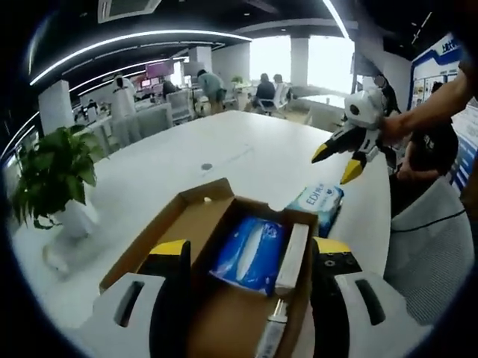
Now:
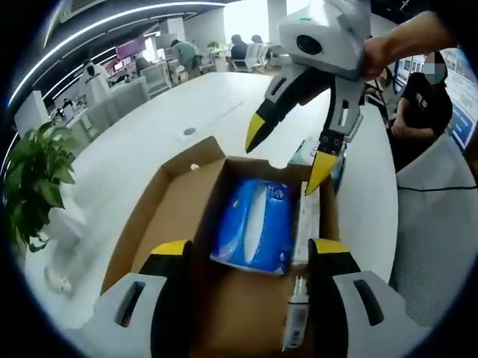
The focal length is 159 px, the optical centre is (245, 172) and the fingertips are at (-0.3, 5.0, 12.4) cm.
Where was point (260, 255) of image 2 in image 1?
[249, 276]
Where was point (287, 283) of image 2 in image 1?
[270, 304]
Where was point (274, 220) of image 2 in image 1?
[266, 251]
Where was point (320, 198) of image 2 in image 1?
[307, 239]
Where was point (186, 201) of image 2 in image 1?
[196, 226]
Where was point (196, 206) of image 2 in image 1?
[204, 231]
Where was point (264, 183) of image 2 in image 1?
[262, 222]
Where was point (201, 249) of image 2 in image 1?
[201, 265]
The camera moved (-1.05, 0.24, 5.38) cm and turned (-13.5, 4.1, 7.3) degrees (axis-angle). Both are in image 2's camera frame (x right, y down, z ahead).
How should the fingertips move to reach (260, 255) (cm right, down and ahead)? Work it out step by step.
Same point in image 1: (249, 276)
Lens distortion: too large to triangulate
Depth ≈ 16.4 cm
Right of the camera ≈ 1.7 cm
Down from the camera ≈ 9.6 cm
Offset = (right, down, depth) − fingertips = (1.7, 9.6, 16.4) − (-0.3, 5.0, 12.4) = (2.0, 4.6, 4.0) cm
Between the fingers? no
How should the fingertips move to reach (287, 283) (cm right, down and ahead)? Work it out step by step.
Same point in image 1: (270, 304)
Lens distortion: too large to triangulate
Depth ≈ 17.6 cm
Right of the camera ≈ 5.9 cm
Down from the camera ≈ 15.4 cm
Offset = (right, down, depth) − fingertips = (5.9, 15.4, 17.6) − (-0.3, 5.0, 12.4) = (6.2, 10.4, 5.2) cm
Between the fingers? no
